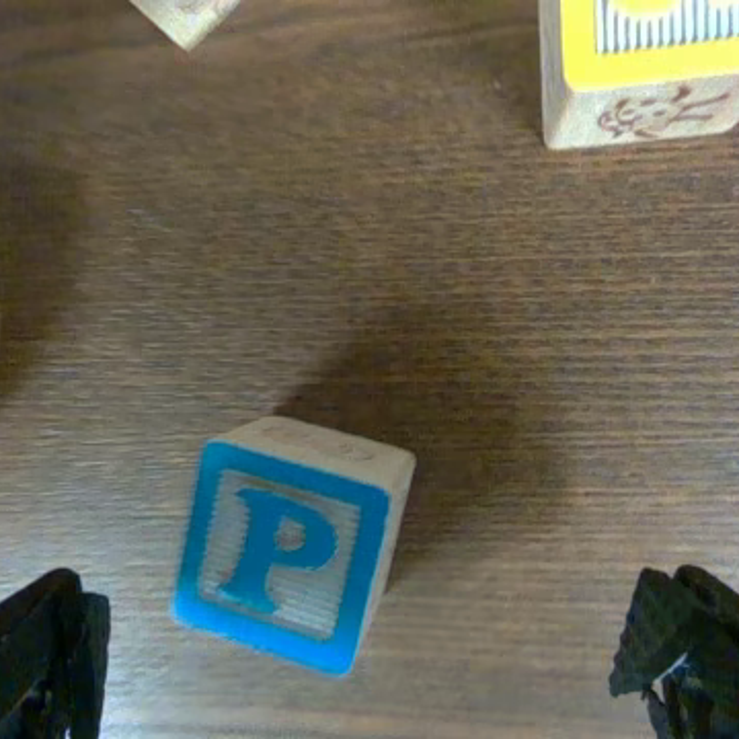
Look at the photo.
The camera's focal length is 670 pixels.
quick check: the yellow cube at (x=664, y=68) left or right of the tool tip My answer: right.
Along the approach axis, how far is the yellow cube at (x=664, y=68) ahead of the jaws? 2.9 cm or so.
